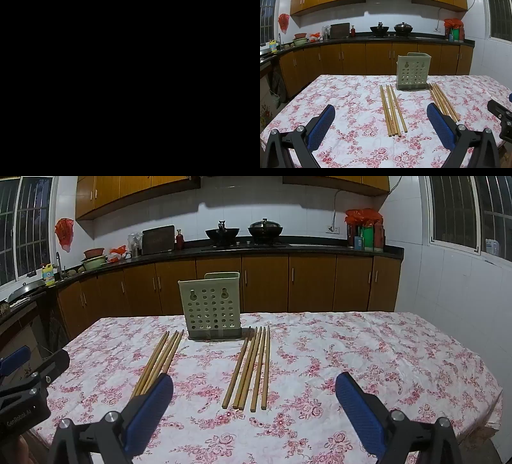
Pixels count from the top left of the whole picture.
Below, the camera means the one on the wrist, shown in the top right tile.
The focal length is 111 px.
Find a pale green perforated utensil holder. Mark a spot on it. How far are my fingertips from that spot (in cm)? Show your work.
Where the fingertips would meet: at (380, 102), depth ≈ 13.1 cm
Pale green perforated utensil holder: at (412, 72), depth ≈ 42.6 cm
Forward = object depth - fingertip depth = 42.6 - 13.1 = 29.5 cm
Right of the fingertips ≈ 12.6 cm
Down from the fingertips ≈ -3.7 cm
Total distance = √(forward² + right² + down²) = √(29.5² + 12.6² + (-3.7)²) = 32.3 cm
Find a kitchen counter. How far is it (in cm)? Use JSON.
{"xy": [399, 38], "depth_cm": 154.1}
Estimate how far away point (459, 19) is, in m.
1.760
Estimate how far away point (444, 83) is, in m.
0.502
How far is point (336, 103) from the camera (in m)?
0.354
